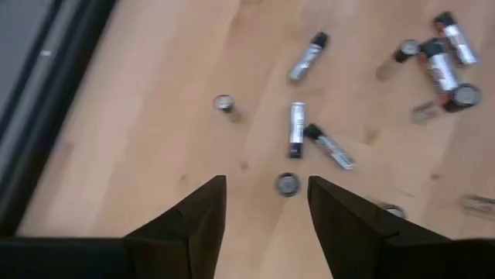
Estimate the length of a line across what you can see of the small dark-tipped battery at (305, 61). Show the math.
Physical size ≈ 4.5 cm
Opposite edges: (291, 81), (325, 34)
Size in the image = √((325 − 291)² + (81 − 34)²) = 58 px
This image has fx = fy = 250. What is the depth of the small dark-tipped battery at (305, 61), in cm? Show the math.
Depth = focal length × physical size / size in the image = 250 × 4.5 / 58 = 19.4 cm
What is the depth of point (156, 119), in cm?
21.2
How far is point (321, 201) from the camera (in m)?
0.091
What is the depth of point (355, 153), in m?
0.188
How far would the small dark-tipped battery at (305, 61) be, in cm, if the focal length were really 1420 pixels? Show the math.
Depth = focal length × physical size / size in the image = 1420 × 4.5 / 58 = 110.2 cm
